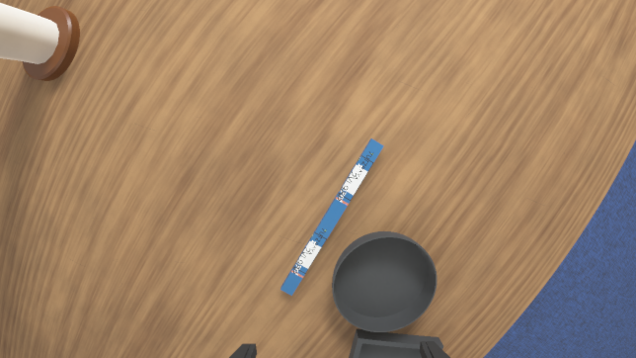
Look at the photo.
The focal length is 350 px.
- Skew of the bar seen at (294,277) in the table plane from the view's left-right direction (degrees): 59°
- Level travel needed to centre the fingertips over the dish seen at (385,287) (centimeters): 8.6 centimeters
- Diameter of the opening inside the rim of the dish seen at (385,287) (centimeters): 10.4 centimeters
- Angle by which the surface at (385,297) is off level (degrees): 0°
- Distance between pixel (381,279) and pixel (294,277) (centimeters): 9.1 centimeters
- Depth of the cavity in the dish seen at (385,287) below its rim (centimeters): 2.6 centimeters
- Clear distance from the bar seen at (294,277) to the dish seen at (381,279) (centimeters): 2.0 centimeters
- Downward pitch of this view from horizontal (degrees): 83°
